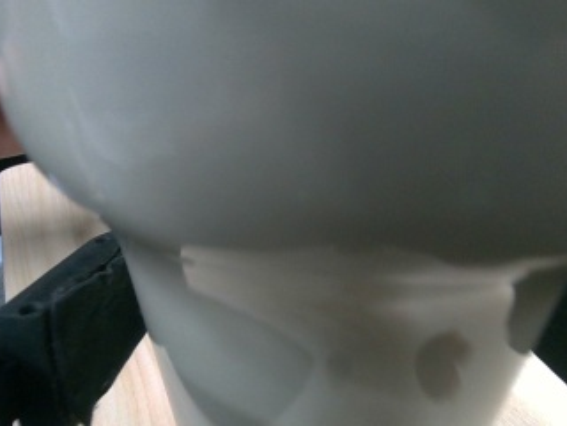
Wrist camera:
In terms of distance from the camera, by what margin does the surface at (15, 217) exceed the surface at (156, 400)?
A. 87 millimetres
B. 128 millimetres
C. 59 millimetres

B

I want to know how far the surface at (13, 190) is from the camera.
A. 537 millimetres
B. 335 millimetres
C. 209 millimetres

B

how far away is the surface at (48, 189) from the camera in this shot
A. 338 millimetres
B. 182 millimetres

A

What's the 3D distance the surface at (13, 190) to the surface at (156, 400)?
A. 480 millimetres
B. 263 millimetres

B

